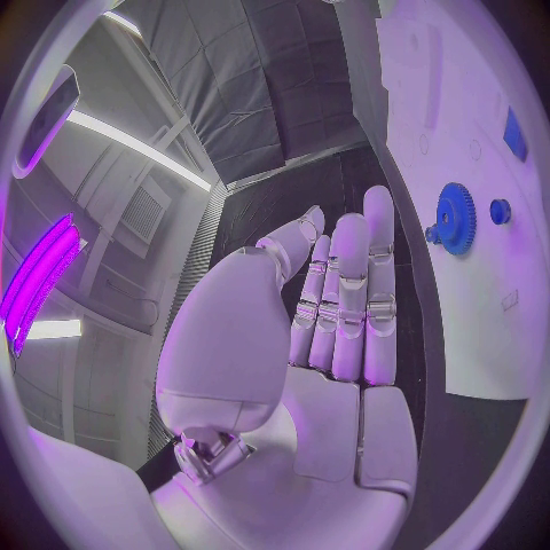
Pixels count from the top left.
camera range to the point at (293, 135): 0.90 metres
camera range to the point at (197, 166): 2.14 metres
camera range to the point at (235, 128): 0.89 metres
